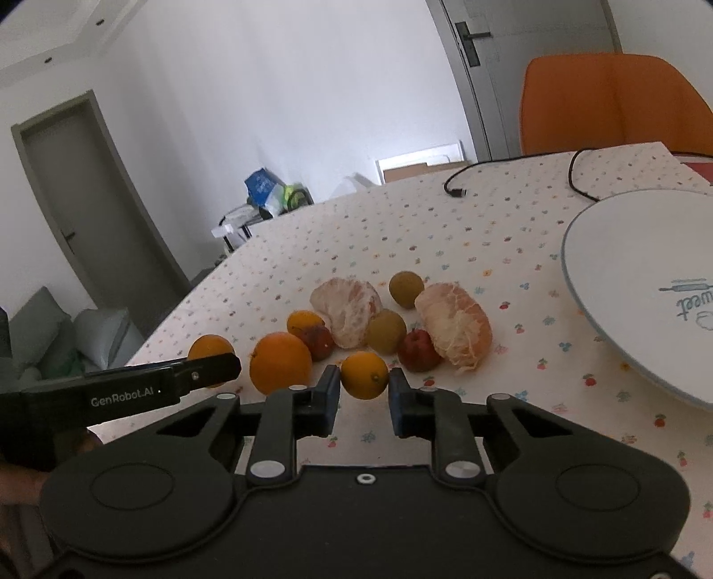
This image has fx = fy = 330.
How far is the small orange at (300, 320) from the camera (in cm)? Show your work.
Physical size ~ 2.5 cm
Opposite edges: (286, 326), (318, 315)
Size in the image = sqrt((318 - 286)**2 + (326 - 315)**2) = 34 px
Depth = focal length * physical size / size in the image = 330 * 2.5 / 34 = 24.3 cm
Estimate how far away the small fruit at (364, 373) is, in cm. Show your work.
Physical size ~ 1.9 cm
Opposite edges: (364, 352), (364, 399)
Size in the image = 399 - 352 = 47 px
Depth = focal length * physical size / size in the image = 330 * 1.9 / 47 = 13.3 cm
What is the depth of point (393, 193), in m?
0.461
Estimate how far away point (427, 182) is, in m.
0.455
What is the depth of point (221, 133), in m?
1.804
